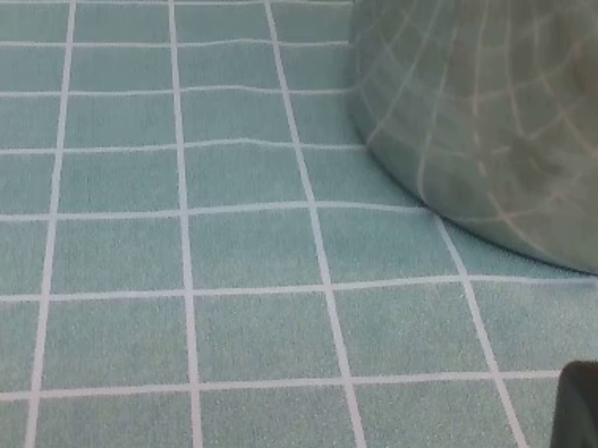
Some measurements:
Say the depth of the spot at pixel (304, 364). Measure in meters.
That's 0.320 m.
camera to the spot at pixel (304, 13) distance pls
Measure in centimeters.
Around 49.7 cm.
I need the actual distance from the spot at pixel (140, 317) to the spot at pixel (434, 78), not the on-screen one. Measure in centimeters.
13.5 cm or so.
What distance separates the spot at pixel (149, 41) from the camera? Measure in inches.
Close to 18.3 in.
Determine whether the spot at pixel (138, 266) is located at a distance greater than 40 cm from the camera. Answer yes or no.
no
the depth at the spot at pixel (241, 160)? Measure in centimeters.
The spot at pixel (241, 160) sits about 40.0 cm away.
